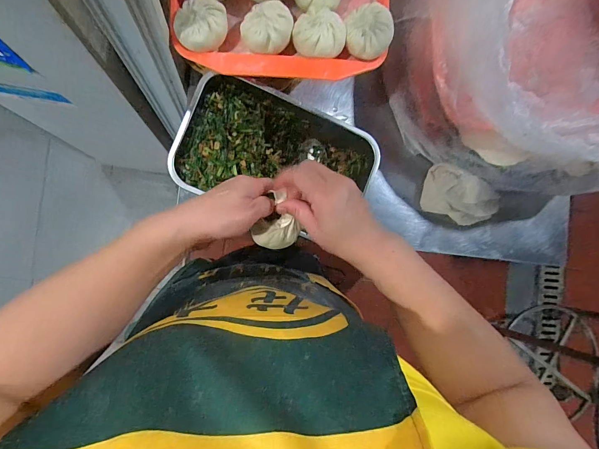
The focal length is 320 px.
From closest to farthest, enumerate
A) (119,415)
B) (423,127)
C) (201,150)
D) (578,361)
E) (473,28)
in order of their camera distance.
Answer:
(119,415) → (201,150) → (473,28) → (423,127) → (578,361)

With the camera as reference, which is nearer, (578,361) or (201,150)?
(201,150)

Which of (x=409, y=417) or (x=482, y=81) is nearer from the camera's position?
(x=409, y=417)

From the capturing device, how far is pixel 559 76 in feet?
1.93

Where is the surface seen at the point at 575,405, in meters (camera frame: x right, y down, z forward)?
(1.123, 0.742, 1.317)

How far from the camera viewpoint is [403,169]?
0.64 metres

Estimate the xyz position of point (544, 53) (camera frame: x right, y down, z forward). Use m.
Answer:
(0.422, -0.294, 0.581)

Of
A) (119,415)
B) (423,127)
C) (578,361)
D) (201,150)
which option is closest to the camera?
(119,415)

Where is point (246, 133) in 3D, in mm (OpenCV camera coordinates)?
(-75, -127, 460)

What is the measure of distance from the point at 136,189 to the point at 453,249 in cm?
123.2

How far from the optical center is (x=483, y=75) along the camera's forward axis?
0.49 m

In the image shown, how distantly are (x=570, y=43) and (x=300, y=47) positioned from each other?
0.50m

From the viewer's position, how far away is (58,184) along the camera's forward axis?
1.26 meters

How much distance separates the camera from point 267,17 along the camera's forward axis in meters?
0.41

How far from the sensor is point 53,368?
0.748 feet

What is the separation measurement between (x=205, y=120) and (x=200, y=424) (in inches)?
15.03

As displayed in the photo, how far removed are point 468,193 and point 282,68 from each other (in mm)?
401

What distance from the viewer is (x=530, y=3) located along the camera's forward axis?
0.58m

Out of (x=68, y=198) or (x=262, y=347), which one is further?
(x=68, y=198)

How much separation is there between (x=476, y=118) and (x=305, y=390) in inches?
19.89

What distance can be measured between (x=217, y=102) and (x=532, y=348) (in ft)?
5.33

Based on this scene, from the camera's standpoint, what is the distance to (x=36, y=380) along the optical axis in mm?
218

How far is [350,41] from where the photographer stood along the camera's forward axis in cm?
44.5
